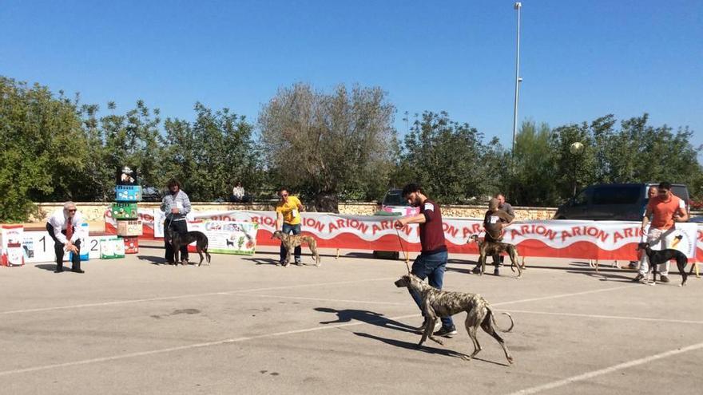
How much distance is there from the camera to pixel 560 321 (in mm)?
7777

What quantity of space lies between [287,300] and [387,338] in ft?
8.99

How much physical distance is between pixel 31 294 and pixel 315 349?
5.99m

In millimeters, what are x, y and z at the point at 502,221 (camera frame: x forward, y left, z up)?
(12242, -3391, -540)

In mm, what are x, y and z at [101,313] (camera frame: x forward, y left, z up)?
(7973, 3673, -1699)

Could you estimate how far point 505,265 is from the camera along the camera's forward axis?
566 inches

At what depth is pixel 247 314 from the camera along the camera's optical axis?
26.5 ft

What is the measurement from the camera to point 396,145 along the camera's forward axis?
3256cm

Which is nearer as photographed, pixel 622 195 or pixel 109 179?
pixel 622 195

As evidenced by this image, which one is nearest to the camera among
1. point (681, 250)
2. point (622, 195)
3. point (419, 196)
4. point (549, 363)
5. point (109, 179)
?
point (549, 363)

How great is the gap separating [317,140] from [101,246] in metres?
17.5

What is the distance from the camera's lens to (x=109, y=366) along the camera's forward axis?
18.2ft

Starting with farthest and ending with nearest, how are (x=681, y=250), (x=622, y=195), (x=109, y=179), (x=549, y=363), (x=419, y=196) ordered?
(x=109, y=179) → (x=622, y=195) → (x=681, y=250) → (x=419, y=196) → (x=549, y=363)

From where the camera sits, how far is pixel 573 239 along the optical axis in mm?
13844

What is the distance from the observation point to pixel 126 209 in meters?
15.0

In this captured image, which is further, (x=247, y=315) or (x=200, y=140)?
(x=200, y=140)

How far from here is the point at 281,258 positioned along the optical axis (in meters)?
13.4

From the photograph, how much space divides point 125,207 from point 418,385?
1214 cm

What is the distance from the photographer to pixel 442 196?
109 feet

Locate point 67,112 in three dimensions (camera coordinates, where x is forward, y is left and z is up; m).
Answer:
(28.30, 14.78, 4.45)

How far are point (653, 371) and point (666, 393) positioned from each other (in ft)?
2.14

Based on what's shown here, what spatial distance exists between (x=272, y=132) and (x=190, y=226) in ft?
51.5

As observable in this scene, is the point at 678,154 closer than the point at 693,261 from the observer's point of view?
No
